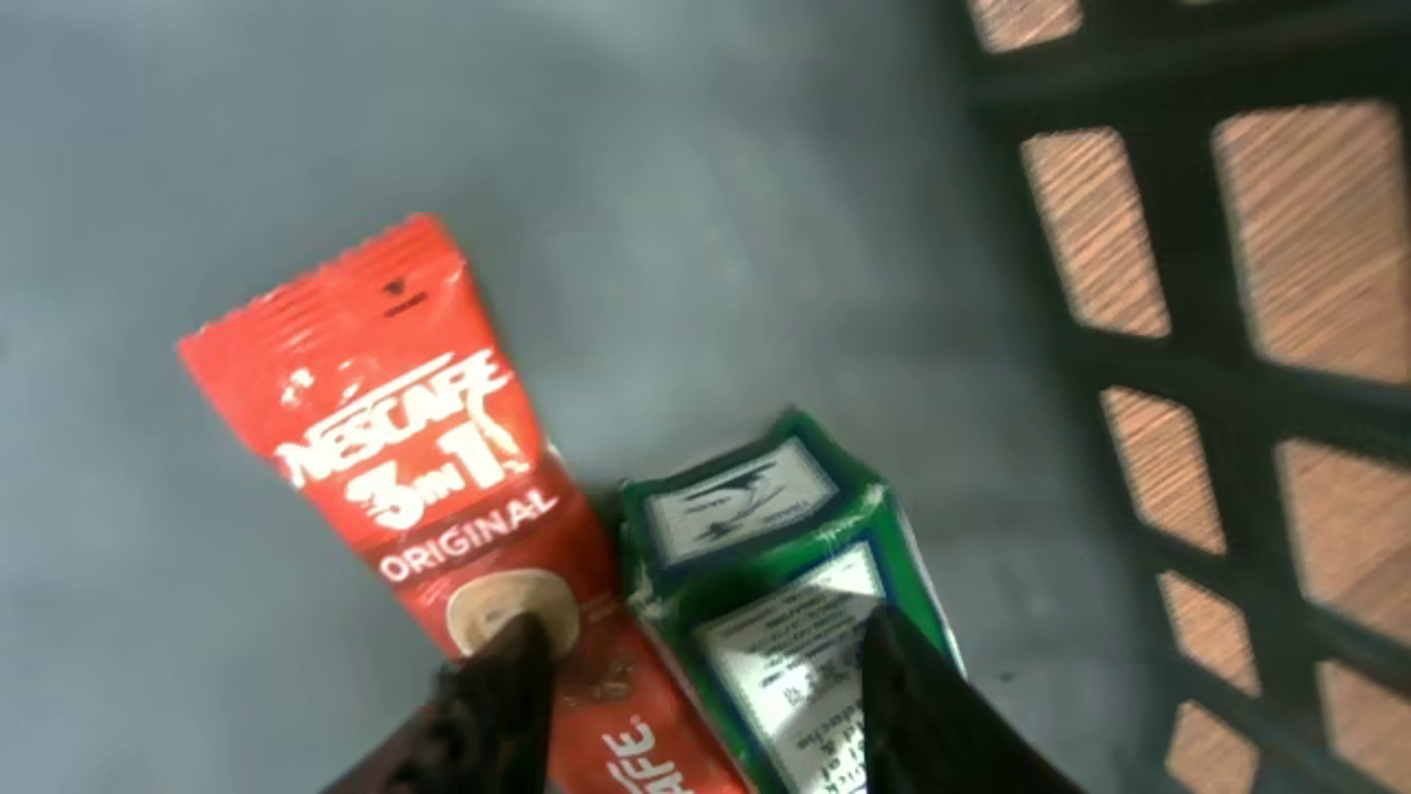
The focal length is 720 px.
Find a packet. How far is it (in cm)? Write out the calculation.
Location: (766, 537)
Opposite edges: (676, 666), (918, 560)
Span in the image = √((918 - 676)² + (666 - 560)²) = 264 px
Real span ≈ 3.1 cm
Distance = focal length · real span / span in the image = 720 · 3.1 / 264 = 8.5 cm
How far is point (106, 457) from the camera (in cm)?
8.9
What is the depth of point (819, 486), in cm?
8.9
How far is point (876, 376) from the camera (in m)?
0.11
